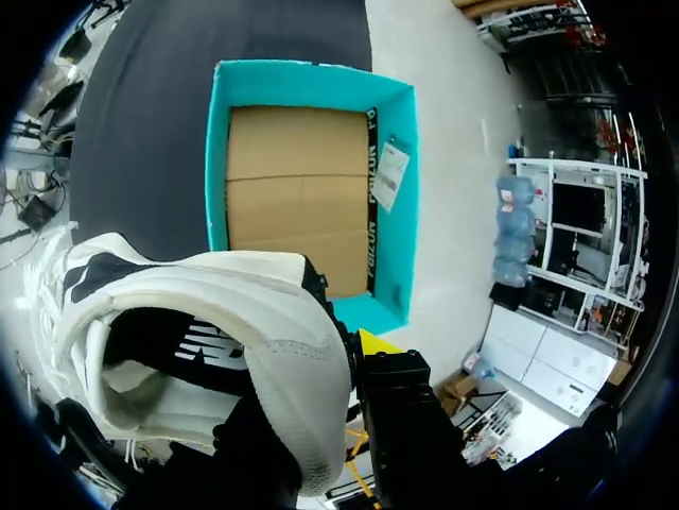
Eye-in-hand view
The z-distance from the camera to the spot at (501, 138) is one hundred seventy-five centimetres.
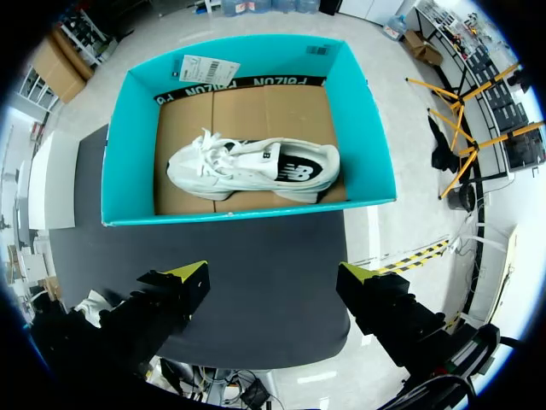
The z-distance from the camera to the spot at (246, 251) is thirty-three centimetres.
